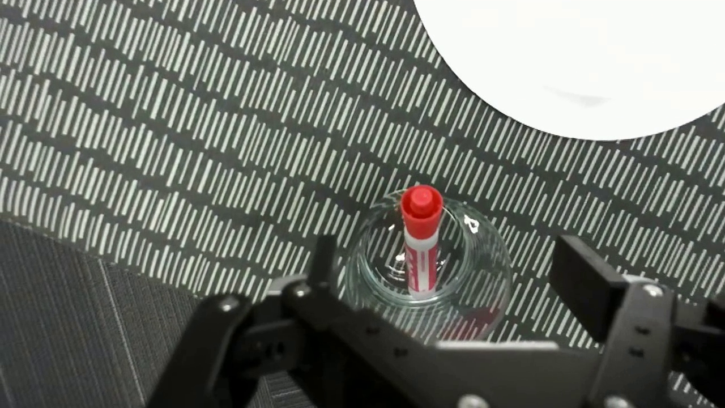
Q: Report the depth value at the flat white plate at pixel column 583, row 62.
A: 26.9 centimeters
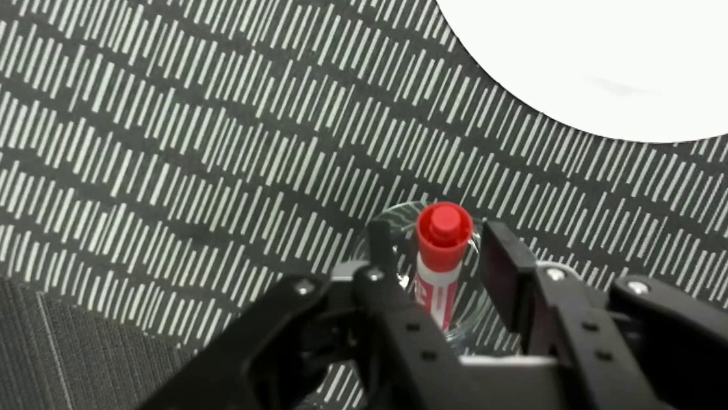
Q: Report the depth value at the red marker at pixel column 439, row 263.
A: 16.5 centimeters
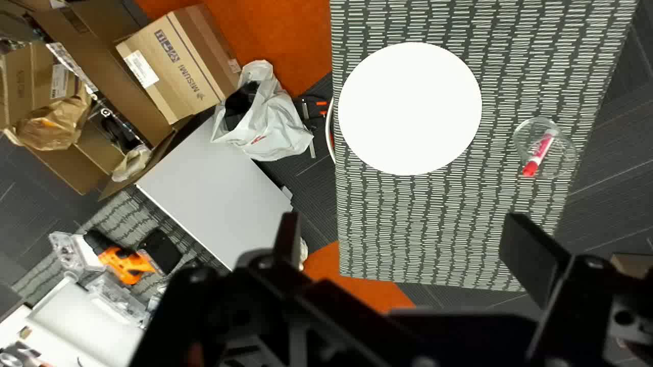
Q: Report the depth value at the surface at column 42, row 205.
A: 169.0 centimeters
